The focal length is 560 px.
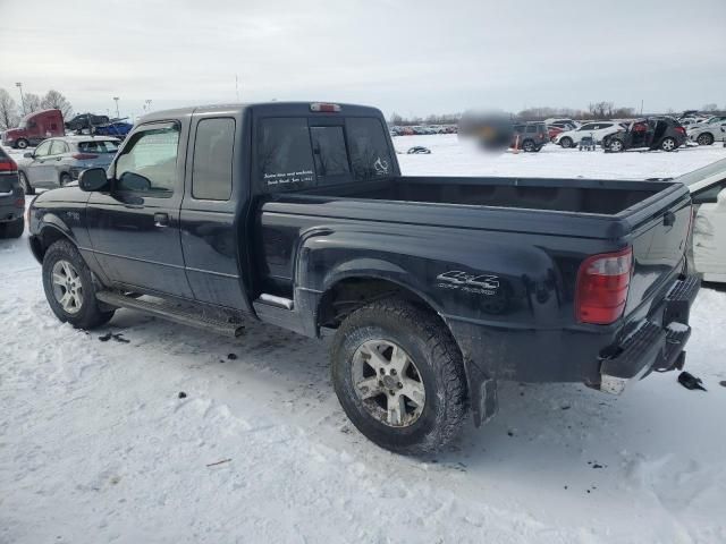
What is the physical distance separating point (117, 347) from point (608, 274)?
13.3 feet

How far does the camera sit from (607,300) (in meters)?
2.51

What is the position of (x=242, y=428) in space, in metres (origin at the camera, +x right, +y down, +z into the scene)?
(-0.76, 0.99, 3.52)

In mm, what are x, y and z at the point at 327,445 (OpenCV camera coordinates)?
(-214, 1041, 3332)

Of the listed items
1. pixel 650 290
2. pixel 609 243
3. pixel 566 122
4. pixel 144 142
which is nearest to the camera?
pixel 609 243

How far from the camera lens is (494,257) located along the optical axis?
8.71 ft

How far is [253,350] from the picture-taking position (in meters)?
4.74

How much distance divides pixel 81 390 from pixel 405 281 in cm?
267

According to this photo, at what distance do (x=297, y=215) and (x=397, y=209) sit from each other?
0.70 metres

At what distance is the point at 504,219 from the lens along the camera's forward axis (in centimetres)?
269

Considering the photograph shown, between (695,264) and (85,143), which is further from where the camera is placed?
(85,143)

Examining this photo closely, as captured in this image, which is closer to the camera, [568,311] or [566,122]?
[568,311]

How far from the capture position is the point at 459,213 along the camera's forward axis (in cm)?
283

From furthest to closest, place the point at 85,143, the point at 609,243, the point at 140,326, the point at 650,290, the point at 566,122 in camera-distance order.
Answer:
the point at 566,122 → the point at 85,143 → the point at 140,326 → the point at 650,290 → the point at 609,243

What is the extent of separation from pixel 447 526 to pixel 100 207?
12.2ft

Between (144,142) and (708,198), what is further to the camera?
(708,198)

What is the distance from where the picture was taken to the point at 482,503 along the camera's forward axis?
283 cm

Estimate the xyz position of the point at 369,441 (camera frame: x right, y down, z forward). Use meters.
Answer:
(0.04, 1.03, 3.38)

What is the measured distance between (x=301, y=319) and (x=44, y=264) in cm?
327

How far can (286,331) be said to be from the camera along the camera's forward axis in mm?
5109

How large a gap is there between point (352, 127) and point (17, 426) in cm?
318

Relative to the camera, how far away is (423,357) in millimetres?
2975

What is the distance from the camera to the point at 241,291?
3.77 metres
